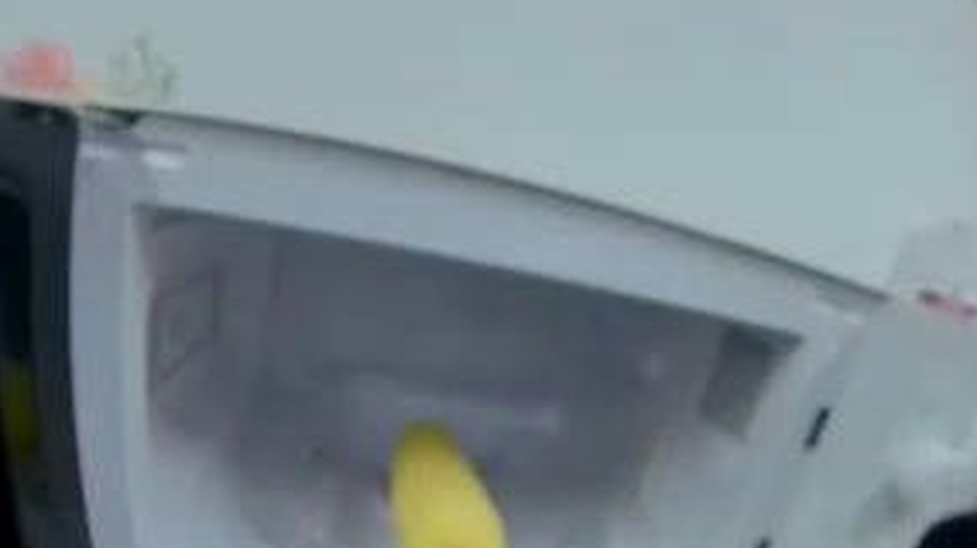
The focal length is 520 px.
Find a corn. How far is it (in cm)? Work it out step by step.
Pixel: (443, 515)
Opposite edges: (390, 525), (495, 506)
Size in pixels = √((495 - 390)² + (525 - 506)²) = 107 px
True size ≈ 5.0 cm
Depth = focal length · true size / size in pixels = 520 · 5.0 / 107 = 24.3 cm
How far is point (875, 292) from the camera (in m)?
0.217
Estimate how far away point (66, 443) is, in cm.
14.4
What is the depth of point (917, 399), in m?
0.209
